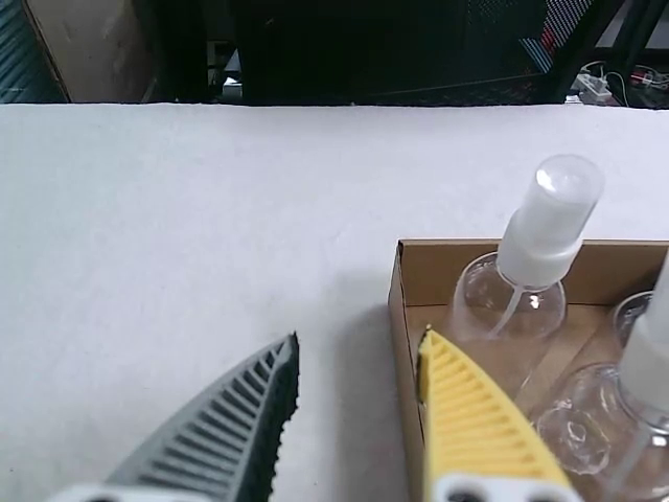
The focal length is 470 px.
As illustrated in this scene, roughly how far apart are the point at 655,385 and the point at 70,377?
0.895 feet

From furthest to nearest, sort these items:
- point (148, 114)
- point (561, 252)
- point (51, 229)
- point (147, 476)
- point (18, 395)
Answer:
1. point (148, 114)
2. point (51, 229)
3. point (18, 395)
4. point (561, 252)
5. point (147, 476)

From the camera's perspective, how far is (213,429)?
94 mm

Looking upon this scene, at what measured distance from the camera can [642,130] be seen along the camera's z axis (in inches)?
17.43

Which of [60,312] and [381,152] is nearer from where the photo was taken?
[60,312]

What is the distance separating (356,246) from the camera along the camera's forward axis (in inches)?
13.18

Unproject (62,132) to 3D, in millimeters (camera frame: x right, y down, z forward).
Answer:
(-244, -107, 422)

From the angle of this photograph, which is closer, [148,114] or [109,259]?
[109,259]

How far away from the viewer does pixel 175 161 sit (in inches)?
15.67

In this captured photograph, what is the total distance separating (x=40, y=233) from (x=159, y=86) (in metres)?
1.395

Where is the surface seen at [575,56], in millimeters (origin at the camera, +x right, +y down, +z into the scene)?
(322, -263, 636)

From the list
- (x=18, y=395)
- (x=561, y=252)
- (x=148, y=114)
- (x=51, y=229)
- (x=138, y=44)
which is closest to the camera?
(x=561, y=252)

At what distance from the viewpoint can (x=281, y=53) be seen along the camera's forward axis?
2.038 ft

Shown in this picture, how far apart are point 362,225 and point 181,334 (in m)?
0.148

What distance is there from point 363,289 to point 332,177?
0.119 metres

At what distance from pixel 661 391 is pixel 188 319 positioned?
24.0cm

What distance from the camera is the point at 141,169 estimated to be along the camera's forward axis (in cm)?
38.9

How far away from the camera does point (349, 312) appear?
0.970 ft

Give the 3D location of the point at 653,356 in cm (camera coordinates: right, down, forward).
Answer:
(9.3, 3.0, 13.8)

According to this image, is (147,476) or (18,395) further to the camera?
(18,395)

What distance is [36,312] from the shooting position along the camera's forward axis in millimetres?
292

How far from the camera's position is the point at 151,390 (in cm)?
25.8

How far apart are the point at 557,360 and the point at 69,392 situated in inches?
10.82
